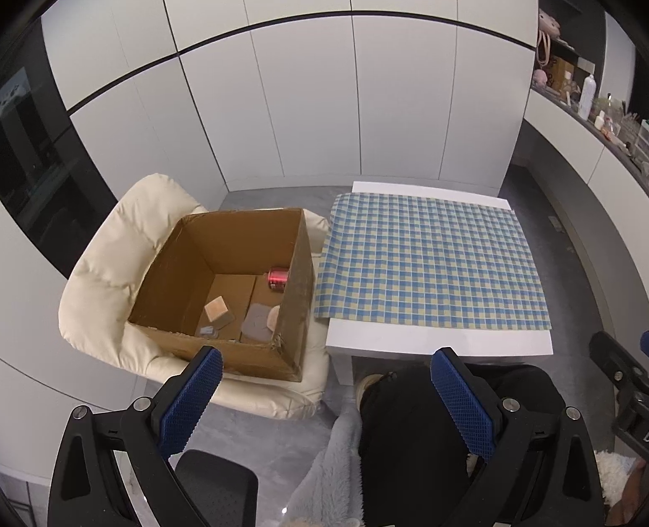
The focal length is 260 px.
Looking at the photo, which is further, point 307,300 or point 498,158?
point 498,158

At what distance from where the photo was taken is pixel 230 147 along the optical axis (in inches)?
54.95

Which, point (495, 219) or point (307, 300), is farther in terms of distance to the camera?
point (495, 219)

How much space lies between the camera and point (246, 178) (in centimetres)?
158.0

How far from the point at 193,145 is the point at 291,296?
4.241ft

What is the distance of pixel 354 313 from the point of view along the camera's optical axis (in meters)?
0.54

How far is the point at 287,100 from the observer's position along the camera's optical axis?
113.3 centimetres

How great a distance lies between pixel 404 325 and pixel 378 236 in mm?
254

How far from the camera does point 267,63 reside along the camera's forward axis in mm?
962

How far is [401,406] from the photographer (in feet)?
1.10

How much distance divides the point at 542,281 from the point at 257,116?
175.3 centimetres

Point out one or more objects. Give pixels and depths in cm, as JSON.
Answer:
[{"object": "white table", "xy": [437, 337], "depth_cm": 48.0}, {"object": "padded cream armchair", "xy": [105, 283], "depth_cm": 43.2}, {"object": "small tan block", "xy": [215, 308], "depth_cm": 56.0}, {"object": "open brown cardboard box", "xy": [227, 287], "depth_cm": 65.4}, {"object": "red can", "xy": [278, 278], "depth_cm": 59.7}]

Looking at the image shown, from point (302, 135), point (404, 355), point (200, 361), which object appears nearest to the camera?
point (200, 361)

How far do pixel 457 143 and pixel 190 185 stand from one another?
1486 millimetres

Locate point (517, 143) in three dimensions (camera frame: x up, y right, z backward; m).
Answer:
(1.019, 1.575, -1.515)

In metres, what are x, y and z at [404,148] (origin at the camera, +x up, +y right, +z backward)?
(0.635, 0.433, -1.276)

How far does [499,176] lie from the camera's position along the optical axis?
125.8cm

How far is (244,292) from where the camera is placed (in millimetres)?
639
